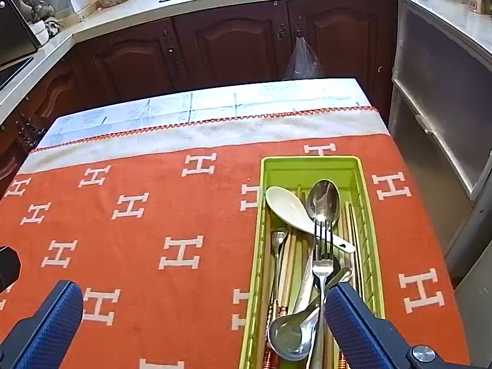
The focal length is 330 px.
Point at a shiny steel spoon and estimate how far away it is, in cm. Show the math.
Position in the image: (325, 202)
Endpoints: (308, 194), (339, 207)
Apparent span = sqrt((339 - 308)^2 + (207 - 194)^2) = 34 px
True span: about 3.8 cm
Depth = focal length * true span / apparent span = 330 * 3.8 / 34 = 36.9 cm
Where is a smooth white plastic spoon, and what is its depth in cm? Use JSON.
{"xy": [288, 210], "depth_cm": 35.3}
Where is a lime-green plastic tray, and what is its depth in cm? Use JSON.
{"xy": [312, 167], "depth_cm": 37.7}
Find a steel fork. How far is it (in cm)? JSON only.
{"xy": [321, 260], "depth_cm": 30.5}
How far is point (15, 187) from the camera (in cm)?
54.4
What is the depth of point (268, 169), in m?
0.390
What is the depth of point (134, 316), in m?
0.326
